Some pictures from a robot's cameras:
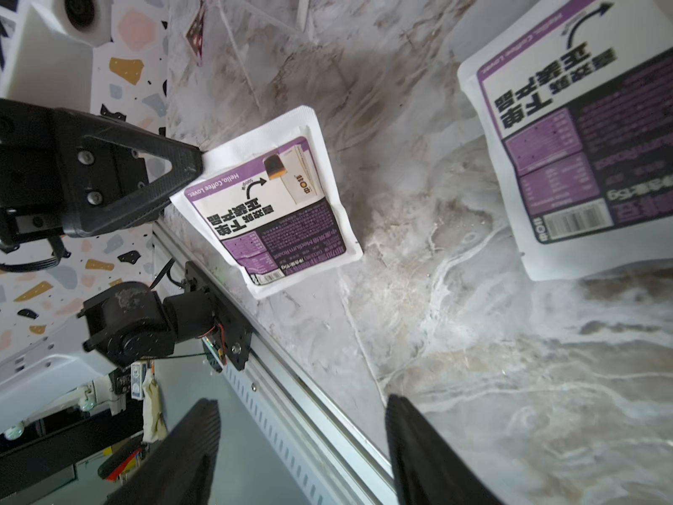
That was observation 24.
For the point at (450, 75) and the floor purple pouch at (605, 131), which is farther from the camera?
The point at (450, 75).
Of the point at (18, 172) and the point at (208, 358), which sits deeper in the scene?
The point at (208, 358).
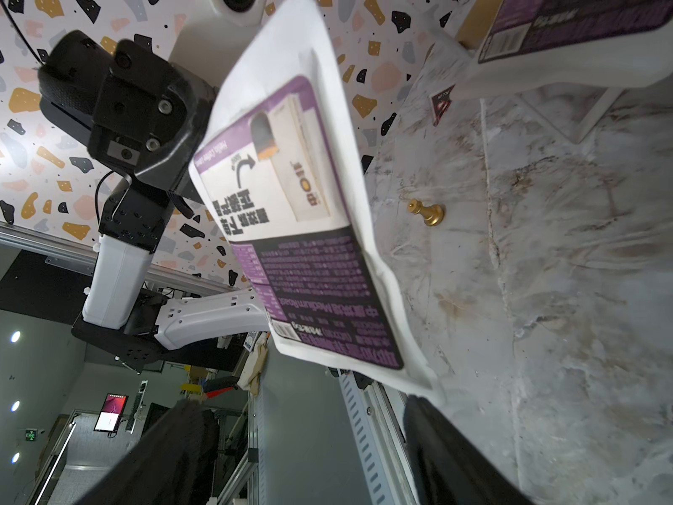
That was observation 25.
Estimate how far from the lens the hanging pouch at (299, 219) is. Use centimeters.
Around 10.8 centimetres.
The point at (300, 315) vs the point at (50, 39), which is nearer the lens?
The point at (300, 315).
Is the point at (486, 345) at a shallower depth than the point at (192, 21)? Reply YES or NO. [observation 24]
YES.
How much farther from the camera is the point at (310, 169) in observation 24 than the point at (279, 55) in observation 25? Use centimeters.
9.1 centimetres.
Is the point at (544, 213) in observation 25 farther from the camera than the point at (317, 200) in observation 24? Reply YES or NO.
YES.
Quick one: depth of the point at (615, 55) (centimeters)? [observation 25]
Around 11.4 centimetres.
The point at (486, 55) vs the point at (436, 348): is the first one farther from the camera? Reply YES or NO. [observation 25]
NO.
